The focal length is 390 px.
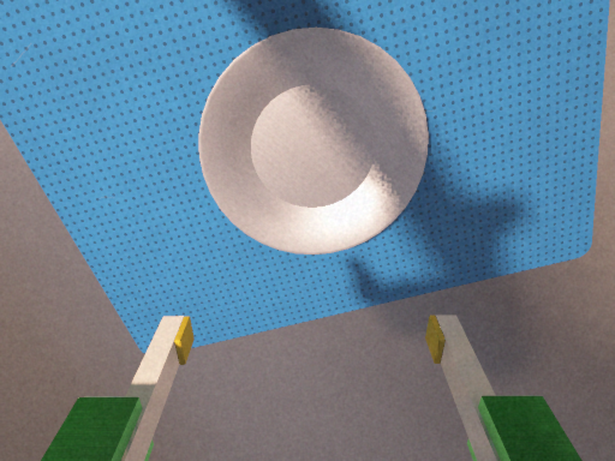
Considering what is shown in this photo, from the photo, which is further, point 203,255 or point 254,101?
point 203,255

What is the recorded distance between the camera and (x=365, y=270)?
44.2 centimetres

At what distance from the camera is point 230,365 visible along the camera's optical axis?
1.638ft

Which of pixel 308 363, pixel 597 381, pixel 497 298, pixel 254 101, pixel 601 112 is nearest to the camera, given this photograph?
pixel 254 101

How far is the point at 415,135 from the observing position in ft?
1.170

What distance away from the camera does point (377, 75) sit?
1.101ft

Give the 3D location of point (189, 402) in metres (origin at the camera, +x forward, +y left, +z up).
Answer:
(0.526, 0.158, -0.231)

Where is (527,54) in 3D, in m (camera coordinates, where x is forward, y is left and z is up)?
(0.348, -0.195, 0.156)

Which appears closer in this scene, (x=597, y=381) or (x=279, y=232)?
(x=279, y=232)

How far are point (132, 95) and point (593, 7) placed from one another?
1.327ft

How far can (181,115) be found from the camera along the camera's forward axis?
0.360m

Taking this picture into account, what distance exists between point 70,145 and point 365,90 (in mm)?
278

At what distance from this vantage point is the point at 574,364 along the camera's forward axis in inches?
20.51

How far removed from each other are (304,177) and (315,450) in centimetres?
42.5

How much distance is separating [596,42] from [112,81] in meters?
0.426

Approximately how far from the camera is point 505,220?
1.378 feet

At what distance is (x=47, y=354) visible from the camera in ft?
1.576

